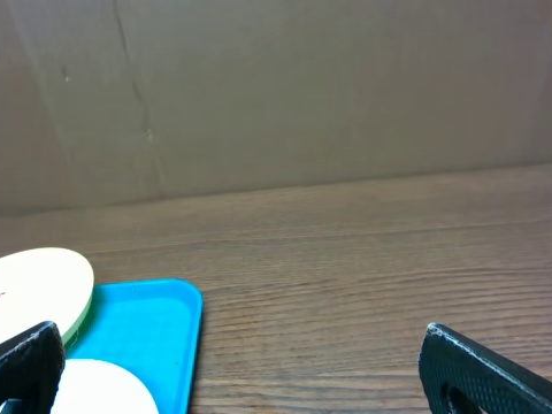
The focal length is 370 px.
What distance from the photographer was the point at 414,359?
0.308 m

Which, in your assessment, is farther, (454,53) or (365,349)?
(454,53)

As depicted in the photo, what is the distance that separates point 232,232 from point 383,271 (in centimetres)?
20.3

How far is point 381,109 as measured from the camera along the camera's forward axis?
1.872 feet

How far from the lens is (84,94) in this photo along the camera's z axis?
539 millimetres

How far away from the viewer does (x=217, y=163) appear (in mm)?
603

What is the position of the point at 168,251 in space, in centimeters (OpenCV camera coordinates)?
(-14.2, 5.8, 48.1)

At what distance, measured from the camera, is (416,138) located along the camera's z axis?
59.4cm

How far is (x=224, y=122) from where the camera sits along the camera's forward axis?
570mm

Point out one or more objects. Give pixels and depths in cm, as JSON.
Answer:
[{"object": "cardboard wall", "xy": [276, 93], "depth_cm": 55.2}]

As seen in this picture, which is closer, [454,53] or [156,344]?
[156,344]

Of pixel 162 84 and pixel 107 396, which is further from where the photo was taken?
pixel 162 84

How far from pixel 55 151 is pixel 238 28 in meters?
0.356

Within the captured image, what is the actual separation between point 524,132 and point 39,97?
0.740 metres

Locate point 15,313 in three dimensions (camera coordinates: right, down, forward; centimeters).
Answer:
(-27.6, 11.3, 36.8)

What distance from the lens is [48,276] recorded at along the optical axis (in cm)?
40.5

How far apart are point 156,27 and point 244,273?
35.6cm

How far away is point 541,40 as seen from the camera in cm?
53.1
